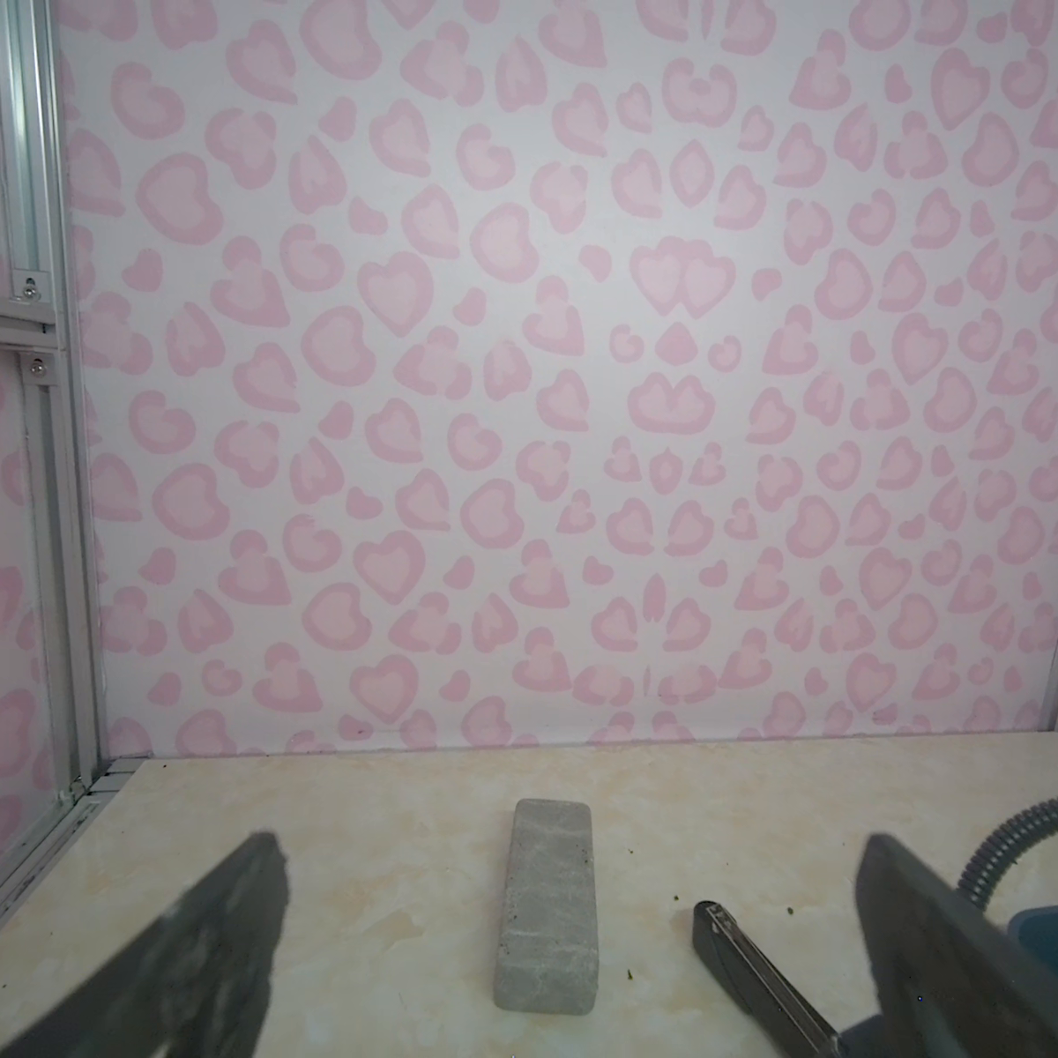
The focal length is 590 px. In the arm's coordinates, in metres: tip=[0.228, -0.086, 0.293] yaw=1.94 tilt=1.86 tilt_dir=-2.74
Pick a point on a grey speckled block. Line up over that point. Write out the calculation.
Grey speckled block: pixel (546, 906)
Where the gripper would land: below the picture
Offset right in the picture ≈ 0.012 m
Offset up in the picture ≈ 0.280 m
Picture right, in the arm's axes = (cos(yaw), sin(yaw)) = (cos(1.94), sin(1.94)) = (-0.361, 0.933)
Picture up, in the arm's axes = (-sin(yaw), cos(yaw)) = (-0.933, -0.361)
Move = offset right * picture right + offset up * picture up = 0.012 * (-0.361, 0.933) + 0.280 * (-0.933, -0.361) = (-0.266, -0.090) m
New position = tip + move = (0.228, -0.086) + (-0.266, -0.090) = (-0.038, -0.176) m
Distance to move = sqrt((-0.266)^2 + (-0.090)^2) = 0.281 m
Lined up already (within 0.02 m)? 0.281 >= 0.02, so no
